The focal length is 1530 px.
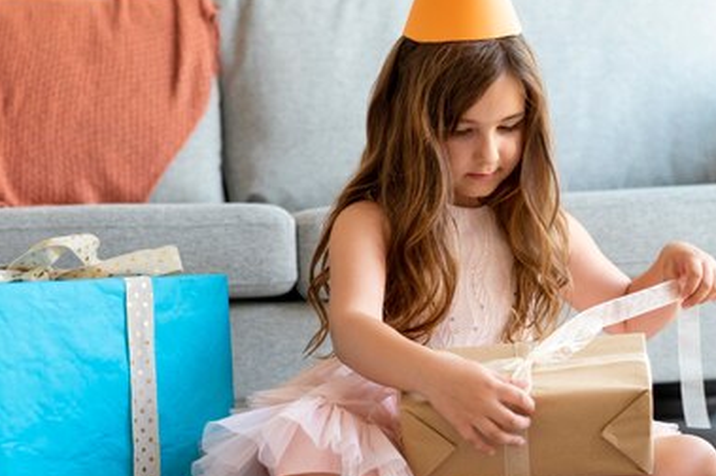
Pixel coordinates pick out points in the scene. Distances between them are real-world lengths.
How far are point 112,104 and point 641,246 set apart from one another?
3.08 feet

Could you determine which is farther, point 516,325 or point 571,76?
point 571,76

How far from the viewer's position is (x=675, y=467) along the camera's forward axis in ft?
4.74

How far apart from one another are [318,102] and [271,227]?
23.9 inches

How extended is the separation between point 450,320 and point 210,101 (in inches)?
45.6

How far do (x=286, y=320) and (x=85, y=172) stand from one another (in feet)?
1.92

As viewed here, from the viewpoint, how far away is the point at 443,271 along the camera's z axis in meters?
1.59

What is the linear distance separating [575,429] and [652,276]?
31 centimetres

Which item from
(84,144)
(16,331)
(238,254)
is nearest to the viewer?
(16,331)

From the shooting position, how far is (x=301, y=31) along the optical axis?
2.73 metres

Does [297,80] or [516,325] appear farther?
[297,80]

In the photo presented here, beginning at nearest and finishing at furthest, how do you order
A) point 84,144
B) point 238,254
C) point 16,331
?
point 16,331, point 238,254, point 84,144

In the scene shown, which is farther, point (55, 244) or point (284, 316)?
point (284, 316)

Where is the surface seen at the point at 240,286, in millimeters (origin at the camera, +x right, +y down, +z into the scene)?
(-161, 66, 2100)

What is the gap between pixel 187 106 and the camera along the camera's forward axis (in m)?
2.63

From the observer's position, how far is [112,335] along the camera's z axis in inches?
59.0

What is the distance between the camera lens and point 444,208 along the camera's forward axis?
1604 mm

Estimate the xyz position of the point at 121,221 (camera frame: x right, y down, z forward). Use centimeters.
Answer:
(-33, -2, 210)

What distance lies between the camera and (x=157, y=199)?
2.58 m

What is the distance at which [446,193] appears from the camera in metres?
1.59

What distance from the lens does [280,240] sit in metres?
2.12

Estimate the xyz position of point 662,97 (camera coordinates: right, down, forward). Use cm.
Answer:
(56, -26, 284)

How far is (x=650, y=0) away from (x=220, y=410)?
5.31 ft
